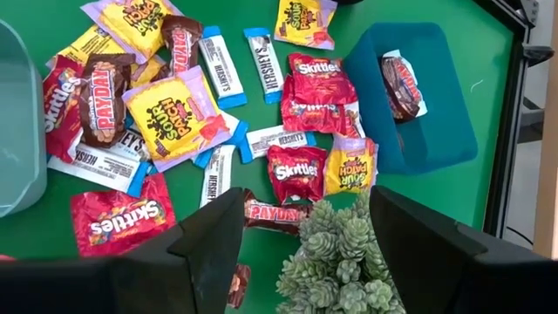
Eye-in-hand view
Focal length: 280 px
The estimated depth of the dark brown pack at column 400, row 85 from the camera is 37.1 cm.
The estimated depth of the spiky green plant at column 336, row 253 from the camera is 22.9 cm.
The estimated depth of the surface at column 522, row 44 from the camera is 52.0 cm.
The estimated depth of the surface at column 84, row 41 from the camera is 27.7 cm.
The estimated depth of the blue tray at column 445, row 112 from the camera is 38.4 cm.
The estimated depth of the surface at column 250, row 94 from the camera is 33.4 cm.
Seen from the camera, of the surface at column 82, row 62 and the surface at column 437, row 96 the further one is the surface at column 437, row 96.
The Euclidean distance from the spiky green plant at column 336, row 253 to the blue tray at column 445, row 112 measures 27.7 cm.
